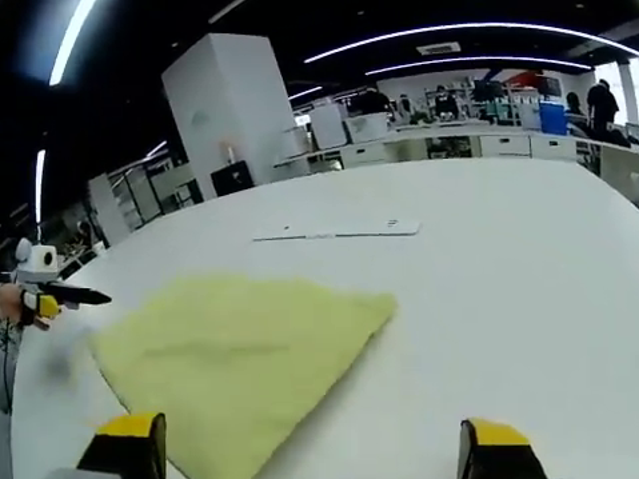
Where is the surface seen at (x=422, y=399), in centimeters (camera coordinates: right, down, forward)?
(6.4, 9.4, 14.1)

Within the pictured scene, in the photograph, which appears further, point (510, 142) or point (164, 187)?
point (164, 187)

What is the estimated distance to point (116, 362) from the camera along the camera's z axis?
0.250 metres

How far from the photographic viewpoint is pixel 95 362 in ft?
0.868

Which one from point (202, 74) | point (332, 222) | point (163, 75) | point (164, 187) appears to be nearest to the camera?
point (332, 222)

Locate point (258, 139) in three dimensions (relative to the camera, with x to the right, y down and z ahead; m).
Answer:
(-0.597, -1.023, 2.660)

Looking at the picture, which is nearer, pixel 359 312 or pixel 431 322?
pixel 431 322

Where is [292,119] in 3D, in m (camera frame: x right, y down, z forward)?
(-0.283, -1.367, 2.963)

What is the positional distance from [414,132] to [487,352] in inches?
104.13

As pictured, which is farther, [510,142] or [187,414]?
[510,142]

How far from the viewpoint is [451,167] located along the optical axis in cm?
70.2

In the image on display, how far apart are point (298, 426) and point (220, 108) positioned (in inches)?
116.98

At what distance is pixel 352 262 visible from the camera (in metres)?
0.332

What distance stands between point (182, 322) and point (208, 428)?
17.8 centimetres

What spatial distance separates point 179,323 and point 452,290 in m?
0.301

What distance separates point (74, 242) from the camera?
394.7 centimetres

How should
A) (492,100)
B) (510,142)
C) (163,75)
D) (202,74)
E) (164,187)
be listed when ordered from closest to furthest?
(510,142) → (202,74) → (163,75) → (492,100) → (164,187)

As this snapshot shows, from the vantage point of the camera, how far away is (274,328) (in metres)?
0.241

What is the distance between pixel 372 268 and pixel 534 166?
0.650 metres

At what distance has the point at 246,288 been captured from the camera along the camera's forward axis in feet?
1.079

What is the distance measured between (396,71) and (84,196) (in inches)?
277.21

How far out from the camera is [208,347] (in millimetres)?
240

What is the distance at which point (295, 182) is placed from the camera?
1.053m
